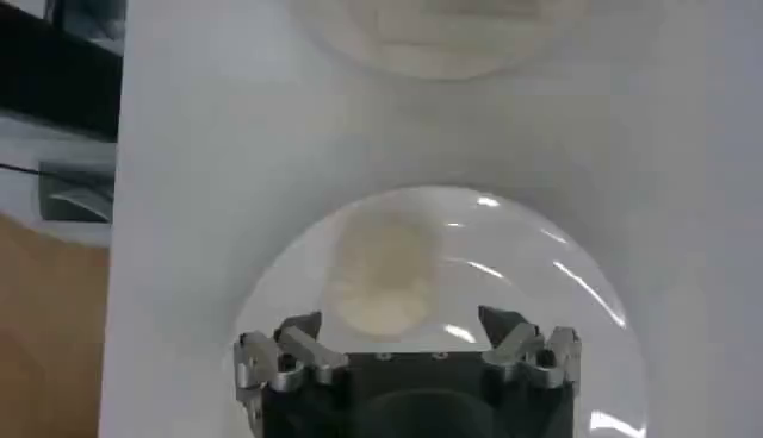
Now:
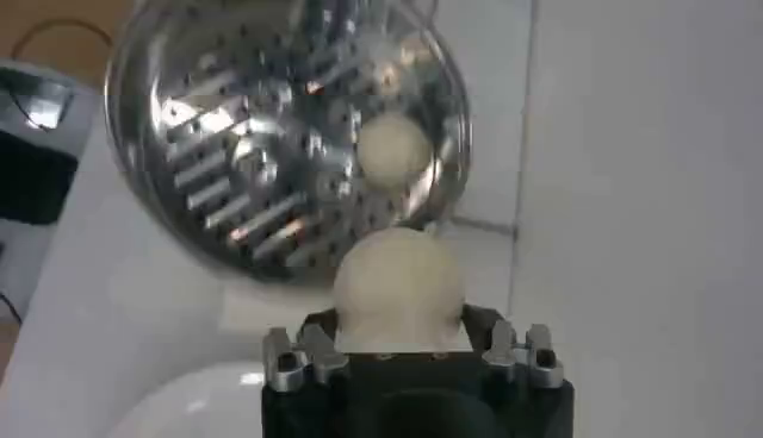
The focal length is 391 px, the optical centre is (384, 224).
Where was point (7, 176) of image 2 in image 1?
[103, 93]
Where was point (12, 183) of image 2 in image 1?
[110, 101]
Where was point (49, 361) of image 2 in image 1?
[156, 222]
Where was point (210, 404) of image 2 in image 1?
[374, 261]
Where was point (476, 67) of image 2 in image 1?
out of view
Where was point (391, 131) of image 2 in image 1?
out of view
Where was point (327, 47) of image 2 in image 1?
out of view
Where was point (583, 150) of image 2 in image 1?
out of view
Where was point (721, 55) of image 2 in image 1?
out of view
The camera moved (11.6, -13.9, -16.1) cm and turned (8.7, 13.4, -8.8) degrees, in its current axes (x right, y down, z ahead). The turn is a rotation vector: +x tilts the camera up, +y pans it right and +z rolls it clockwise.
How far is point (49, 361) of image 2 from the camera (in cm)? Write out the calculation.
Match in image 1: (156, 222)
Lens distortion: small
Corrected for the turn = (156, 222) rotated by (-8.7, -13.4, 8.8) degrees = (9, 237)
Shift in y = 237 − 361 = -124 px
Pixels from centre = 237 − 224 = 13 px
Depth = (focal length × move down − pixels from centre × move ahead) / shift = (391 × (-13.9) − 13 × (-16.1)) / (-124) = (-5434.9 − (-209.3)) / (-124) = -5225.6 / (-124) = 42.1 cm
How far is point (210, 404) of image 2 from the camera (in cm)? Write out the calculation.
Match in image 1: (374, 261)
Lens distortion: small
Corrected for the turn = (374, 261) rotated by (-8.7, -13.4, 8.8) degrees = (268, 315)
Shift in y = 315 − 404 = -89 px
Pixels from centre = 315 − 224 = 91 px
Depth = (focal length × move down − pixels from centre × move ahead) / shift = (391 × (-13.9) − 91 × (-16.1)) / (-89) = (-5434.9 − (-1465.1)) / (-89) = -3969.8 / (-89) = 44.6 cm
